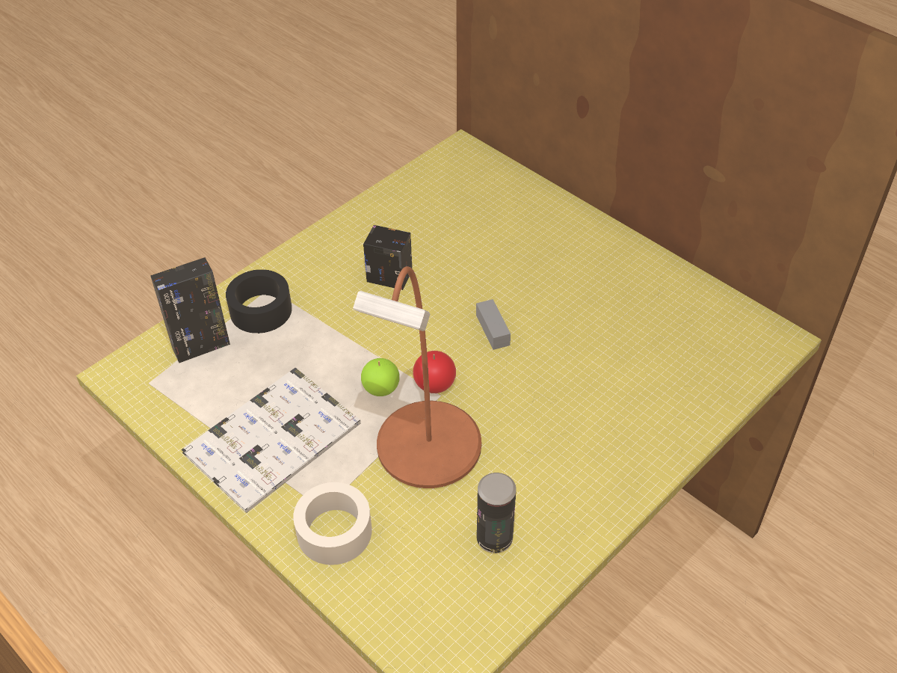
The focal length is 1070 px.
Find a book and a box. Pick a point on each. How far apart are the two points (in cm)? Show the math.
Book: pixel (270, 439), depth ≈ 167.8 cm
Box: pixel (190, 309), depth ≈ 172.7 cm
Gap across the image ≈ 24.7 cm
Depth gap = 172.7 − 167.8 = 4.9 cm
Total distance = √(gap across the image² + depth gap²) = √(24.7² + 4.9²) = 25.2 cm
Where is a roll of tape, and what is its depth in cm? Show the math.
Position in the image: (330, 502)
Edge pixels: (325, 483), (341, 563)
Span in pixels = √((341 − 325)² + (563 − 483)²) = 82 px
True span ≈ 11.9 cm
Distance = focal length × true span / span in pixels = 1070 × 11.9 / 82 = 155.3 cm
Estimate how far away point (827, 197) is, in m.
1.65
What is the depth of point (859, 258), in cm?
167.5
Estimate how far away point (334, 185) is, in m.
3.07
